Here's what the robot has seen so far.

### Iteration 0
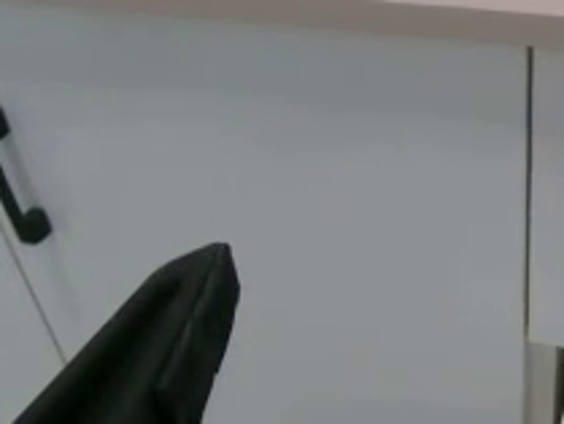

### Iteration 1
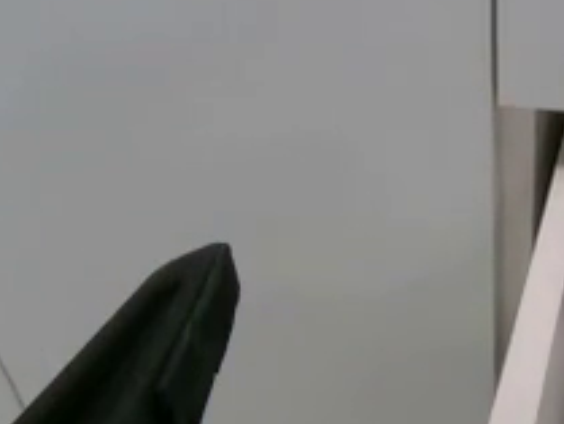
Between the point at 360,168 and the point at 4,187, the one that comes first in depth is the point at 360,168.
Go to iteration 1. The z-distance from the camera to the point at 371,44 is 0.460 metres.
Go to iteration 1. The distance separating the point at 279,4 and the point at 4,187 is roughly 0.238 metres.
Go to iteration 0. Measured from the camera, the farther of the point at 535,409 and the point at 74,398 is the point at 535,409.
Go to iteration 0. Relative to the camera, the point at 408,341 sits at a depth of 0.615 metres.
